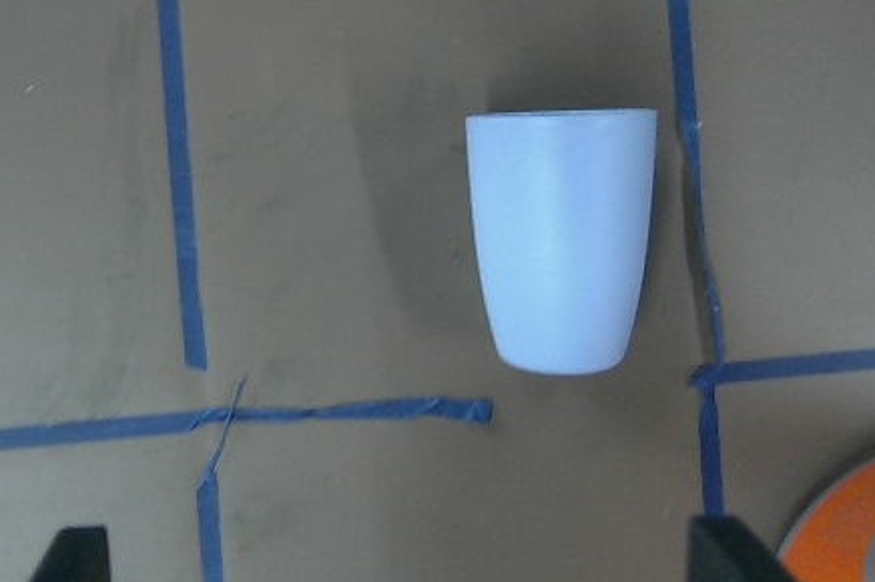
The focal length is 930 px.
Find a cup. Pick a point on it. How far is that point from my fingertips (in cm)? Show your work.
Where the fingertips would meet: pixel (392, 541), depth ≈ 16.0 cm
Cup: pixel (562, 181), depth ≈ 36.5 cm
Forward = object depth − fingertip depth = 36.5 − 16.0 = 20.5 cm
Right of the fingertips ≈ 8.2 cm
Down from the fingertips ≈ -6.7 cm
Distance = √(forward² + right² + down²) = √(20.5² + 8.2² + (-6.7)²) = 23.1 cm
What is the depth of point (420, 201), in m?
0.434
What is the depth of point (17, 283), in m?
0.428
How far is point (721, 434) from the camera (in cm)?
43.9
